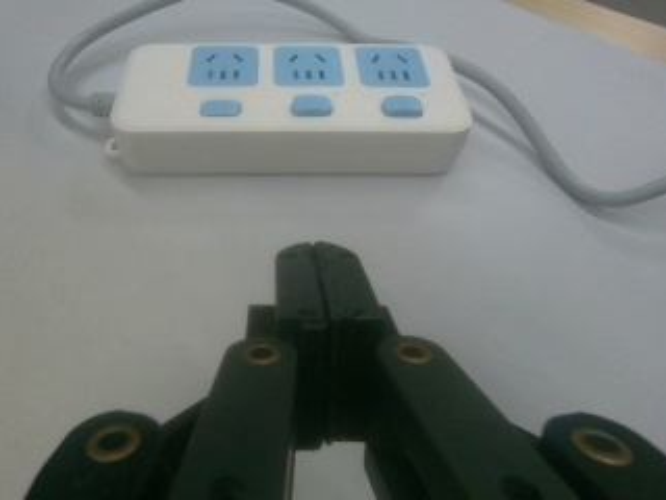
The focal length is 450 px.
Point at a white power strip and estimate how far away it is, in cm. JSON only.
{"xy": [342, 109], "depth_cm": 21.0}
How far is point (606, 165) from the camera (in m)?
0.232
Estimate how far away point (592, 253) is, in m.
0.200
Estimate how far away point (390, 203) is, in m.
0.216
